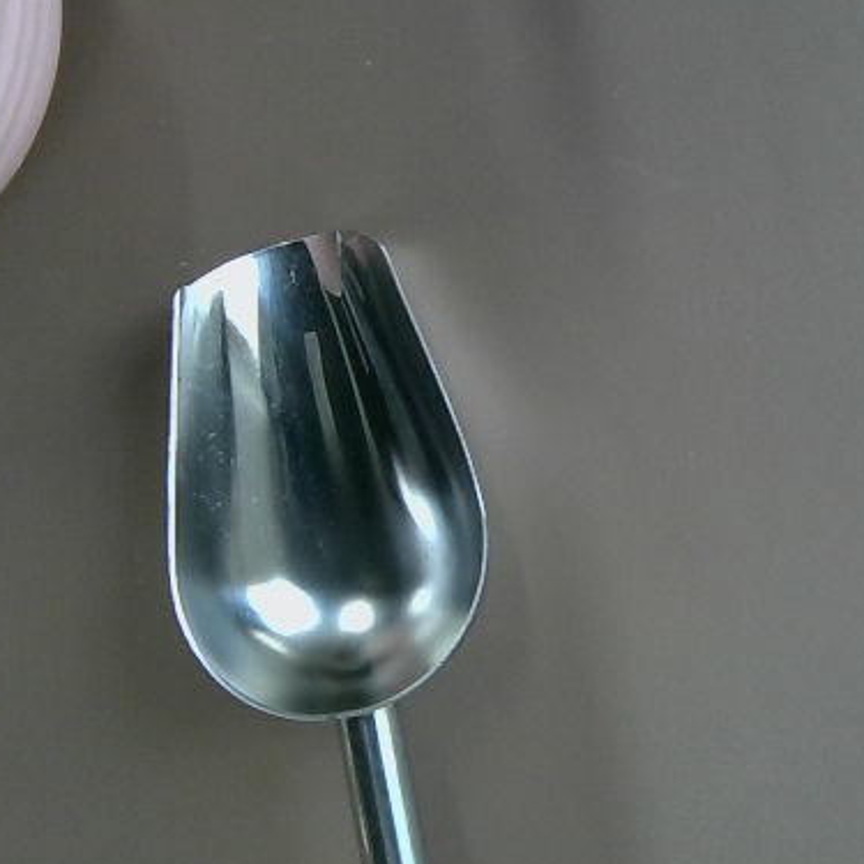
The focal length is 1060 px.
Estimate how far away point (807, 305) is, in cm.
32.6
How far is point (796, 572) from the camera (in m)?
0.332
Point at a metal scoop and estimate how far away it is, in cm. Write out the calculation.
Location: (323, 494)
Edge pixels: (176, 600), (475, 600)
Apparent span = 475 - 176 = 299 px
Actual span ≈ 9.1 cm
Depth = focal length × actual span / apparent span = 1060 × 9.1 / 299 = 32.3 cm
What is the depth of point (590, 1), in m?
0.329
